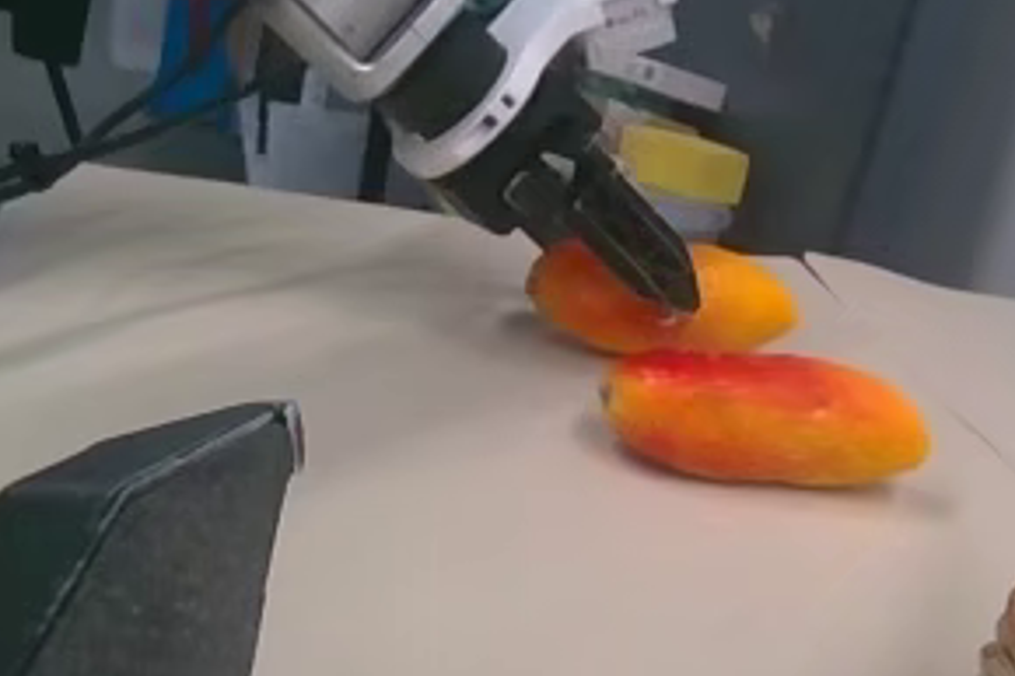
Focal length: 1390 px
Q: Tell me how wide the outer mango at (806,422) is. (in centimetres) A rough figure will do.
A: Roughly 4 cm.
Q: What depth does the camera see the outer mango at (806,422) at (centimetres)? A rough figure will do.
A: Roughly 45 cm.
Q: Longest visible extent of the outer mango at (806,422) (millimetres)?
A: Roughly 108 mm.
